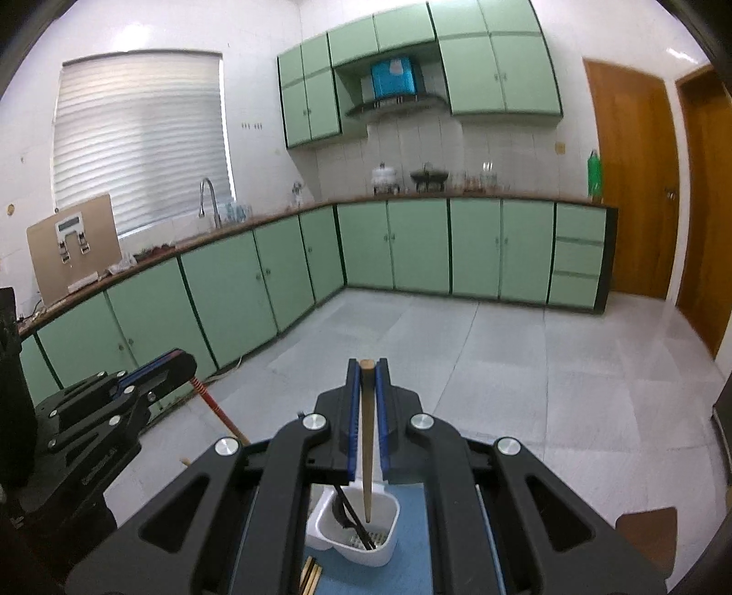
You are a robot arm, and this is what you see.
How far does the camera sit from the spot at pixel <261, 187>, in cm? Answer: 210.4cm
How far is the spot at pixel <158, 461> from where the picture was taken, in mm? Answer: 850mm
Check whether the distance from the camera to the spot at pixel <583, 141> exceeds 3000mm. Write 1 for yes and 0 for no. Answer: 0
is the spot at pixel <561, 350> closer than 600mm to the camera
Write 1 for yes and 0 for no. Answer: 0
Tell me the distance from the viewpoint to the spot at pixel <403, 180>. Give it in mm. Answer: 2288mm
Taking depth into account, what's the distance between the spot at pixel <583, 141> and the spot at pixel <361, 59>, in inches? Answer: 71.3in
